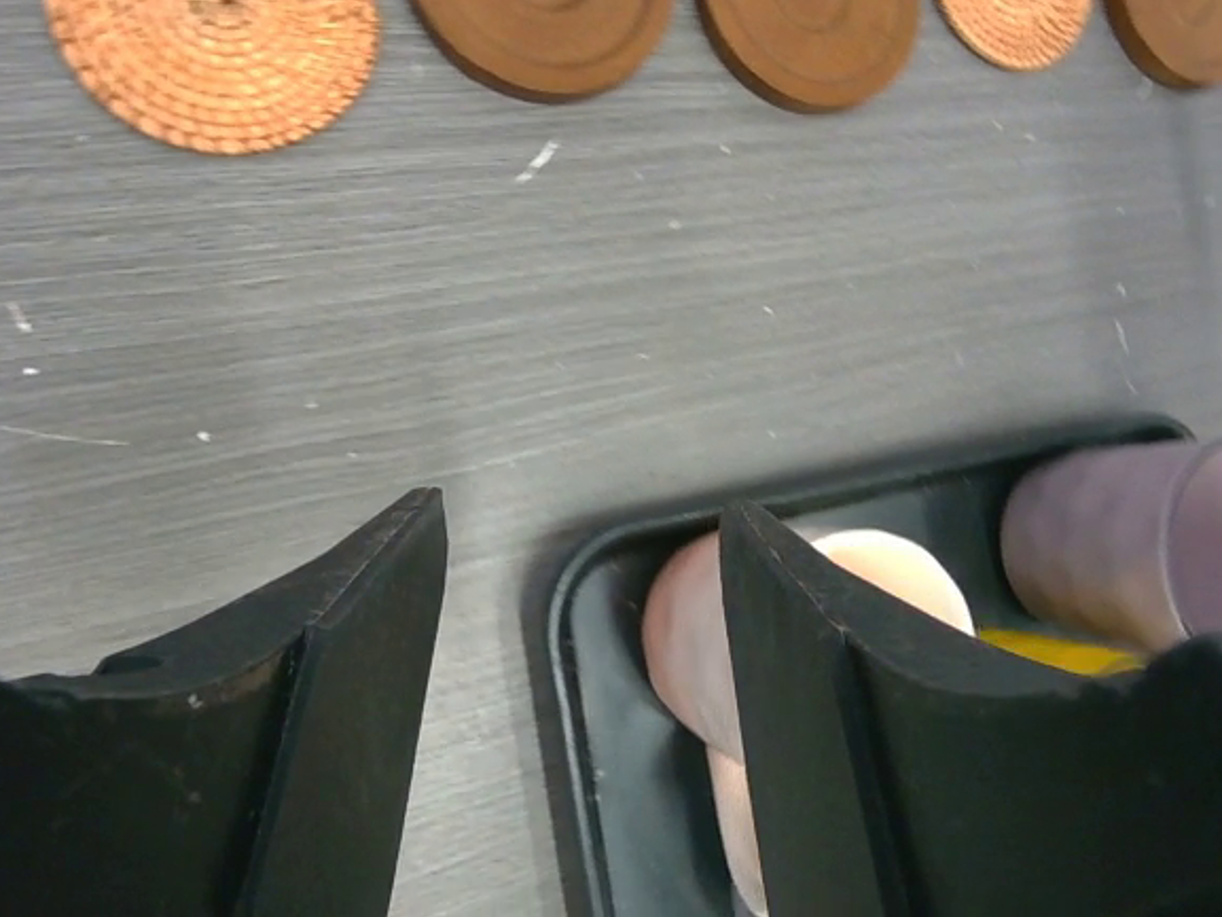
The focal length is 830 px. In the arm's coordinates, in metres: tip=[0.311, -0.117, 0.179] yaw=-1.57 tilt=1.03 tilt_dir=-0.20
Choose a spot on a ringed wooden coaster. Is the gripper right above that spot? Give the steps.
Ringed wooden coaster: pixel (217, 20)
Spot straight below the gripper: (437, 509)
Offset right in the image ≈ -0.084 m
Offset up in the image ≈ 0.167 m
Image right, in the arm's axes = (cos(yaw), sin(yaw)) = (cos(-1.57), sin(-1.57)) = (0.001, -1.000)
Image up, in the arm's axes = (-sin(yaw), cos(yaw)) = (1.000, 0.001)
Move = offset right × image right + offset up × image up = -0.084 × (0.001, -1.000) + 0.167 × (1.000, 0.001) = (0.167, 0.084) m
Target = tip + move = (0.311, -0.117) + (0.167, 0.084) = (0.478, -0.033) m
Distance to move = √(0.167² + 0.084²) = 0.187 m
Lined up (within 0.02 m)? 0.187 ≥ 0.02, so no
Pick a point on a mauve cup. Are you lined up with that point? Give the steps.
Mauve cup: pixel (1129, 543)
Spot straight below the gripper: (437, 509)
Offset right in the image ≈ 0.253 m
Offset up in the image ≈ -0.010 m
Image right, in the arm's axes = (cos(yaw), sin(yaw)) = (cos(-1.57), sin(-1.57)) = (0.001, -1.000)
Image up, in the arm's axes = (-sin(yaw), cos(yaw)) = (1.000, 0.001)
Move = offset right × image right + offset up × image up = 0.253 × (0.001, -1.000) + (-0.010) × (1.000, 0.001) = (-0.010, -0.253) m
Target = tip + move = (0.311, -0.117) + (-0.010, -0.253) = (0.301, -0.370) m
Distance to move = √((-0.010)² + (-0.253)²) = 0.253 m
Lined up (within 0.02 m)? 0.253 ≥ 0.02, so no
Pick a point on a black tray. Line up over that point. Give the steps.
Black tray: pixel (640, 797)
Spot straight below the gripper: (437, 509)
Offset right in the image ≈ 0.083 m
Offset up in the image ≈ -0.110 m
Image right, in the arm's axes = (cos(yaw), sin(yaw)) = (cos(-1.57), sin(-1.57)) = (0.001, -1.000)
Image up, in the arm's axes = (-sin(yaw), cos(yaw)) = (1.000, 0.001)
Move = offset right × image right + offset up × image up = 0.083 × (0.001, -1.000) + (-0.110) × (1.000, 0.001) = (-0.110, -0.083) m
Target = tip + move = (0.311, -0.117) + (-0.110, -0.083) = (0.201, -0.200) m
Distance to move = √((-0.110)² + (-0.083)²) = 0.138 m
Lined up already (within 0.02 m)? 0.138 ≥ 0.02, so no
